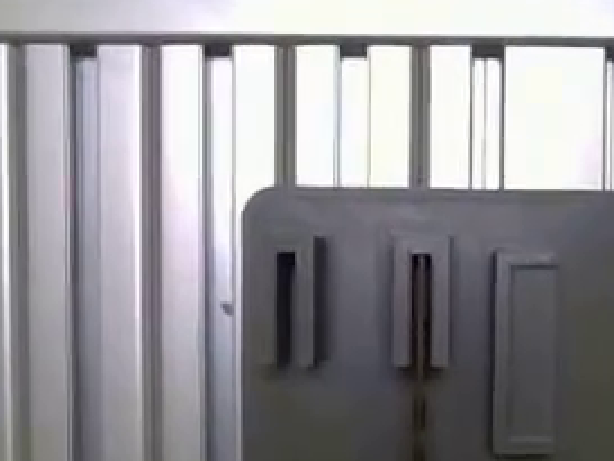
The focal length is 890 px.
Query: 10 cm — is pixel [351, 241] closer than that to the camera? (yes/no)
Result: No.
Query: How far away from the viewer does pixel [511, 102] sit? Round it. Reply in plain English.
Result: The camera depth at pixel [511, 102] is 26 cm.
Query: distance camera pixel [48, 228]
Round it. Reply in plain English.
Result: Pixel [48, 228] appears at a camera distance of 28 cm.
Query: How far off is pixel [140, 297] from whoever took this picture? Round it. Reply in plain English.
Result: From the viewpoint of this photo, pixel [140, 297] is 27 cm away.
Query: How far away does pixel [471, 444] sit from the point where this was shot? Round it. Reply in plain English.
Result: The range from the camera to pixel [471, 444] is 25 cm.
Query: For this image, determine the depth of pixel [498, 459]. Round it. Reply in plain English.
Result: Pixel [498, 459] is at a depth of 25 cm.
